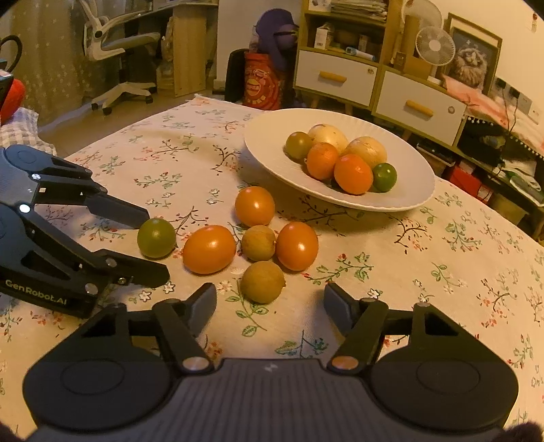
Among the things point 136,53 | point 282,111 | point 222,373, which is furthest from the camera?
point 136,53

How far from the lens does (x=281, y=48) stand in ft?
3.313

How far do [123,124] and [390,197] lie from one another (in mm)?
1499

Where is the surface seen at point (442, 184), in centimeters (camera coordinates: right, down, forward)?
(24.5, -6.7, 29.3)

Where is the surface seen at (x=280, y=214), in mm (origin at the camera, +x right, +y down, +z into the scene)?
(9, -15, 226)

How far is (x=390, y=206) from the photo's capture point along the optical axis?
0.610 ft

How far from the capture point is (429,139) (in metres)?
0.849

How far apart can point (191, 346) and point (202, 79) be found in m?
1.997

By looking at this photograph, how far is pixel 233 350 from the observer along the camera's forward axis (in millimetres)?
136

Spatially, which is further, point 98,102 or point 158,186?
point 98,102

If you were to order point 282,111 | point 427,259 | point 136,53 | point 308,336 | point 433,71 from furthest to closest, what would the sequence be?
point 136,53, point 433,71, point 282,111, point 427,259, point 308,336

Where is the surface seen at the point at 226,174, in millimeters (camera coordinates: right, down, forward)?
(-47, -60, 263)

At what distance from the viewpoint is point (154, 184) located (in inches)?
9.46

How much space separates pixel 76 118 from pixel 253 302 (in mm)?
2070

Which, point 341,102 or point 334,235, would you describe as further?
point 341,102

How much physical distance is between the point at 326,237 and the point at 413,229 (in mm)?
88

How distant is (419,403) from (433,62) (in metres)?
1.221

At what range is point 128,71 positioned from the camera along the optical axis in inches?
55.07

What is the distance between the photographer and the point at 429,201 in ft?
0.832

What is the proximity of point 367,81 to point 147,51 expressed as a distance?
1670 mm

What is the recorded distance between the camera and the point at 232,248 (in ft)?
0.553

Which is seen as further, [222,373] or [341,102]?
[341,102]

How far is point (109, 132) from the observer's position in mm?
1127
